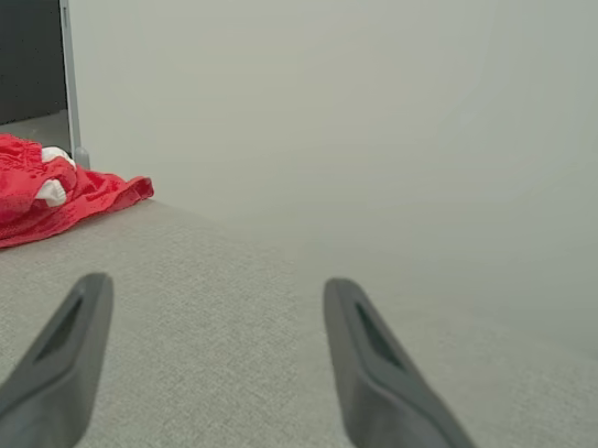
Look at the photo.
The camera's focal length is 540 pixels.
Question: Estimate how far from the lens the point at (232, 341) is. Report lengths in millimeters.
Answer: 328

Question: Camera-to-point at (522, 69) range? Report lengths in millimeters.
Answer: 609

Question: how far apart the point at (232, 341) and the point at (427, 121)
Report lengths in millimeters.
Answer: 442

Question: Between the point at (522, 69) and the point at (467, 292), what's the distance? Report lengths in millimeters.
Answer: 266

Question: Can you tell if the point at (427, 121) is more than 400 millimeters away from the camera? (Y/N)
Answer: Y

